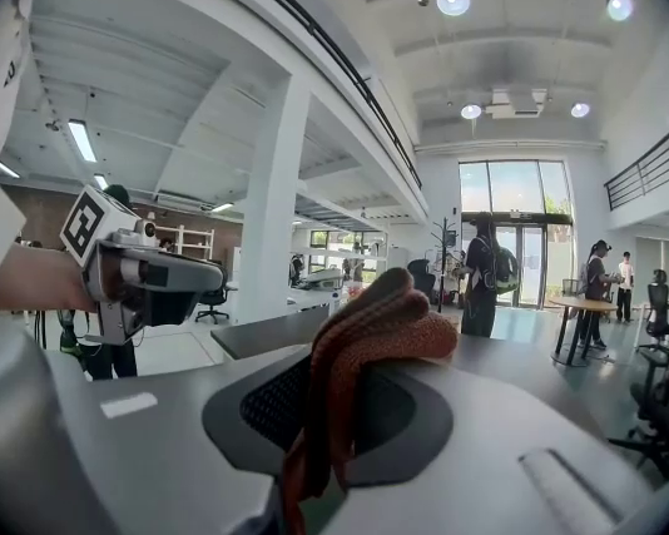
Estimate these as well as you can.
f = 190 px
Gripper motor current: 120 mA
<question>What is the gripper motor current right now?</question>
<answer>The gripper motor current is 120 mA.</answer>
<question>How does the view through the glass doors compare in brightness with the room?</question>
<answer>The view through the glass doors is brighter than most of the room.</answer>
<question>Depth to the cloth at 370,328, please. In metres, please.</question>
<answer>0.09 metres</answer>
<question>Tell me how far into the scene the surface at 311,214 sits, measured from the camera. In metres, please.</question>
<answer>2.14 metres</answer>
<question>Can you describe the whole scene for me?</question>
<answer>This is a wide-angle view of a bright, high-ceilinged workspace with white walls, tables and office chairs. A reddish-brown cloth is bunched up in front of the camera, and an arm with a gripper-like device bearing a black and white marker is on the left. Several people are standing in the background, near tall glass doors.</answer>
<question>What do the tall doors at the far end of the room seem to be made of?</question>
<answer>Glass with dark frames</answer>
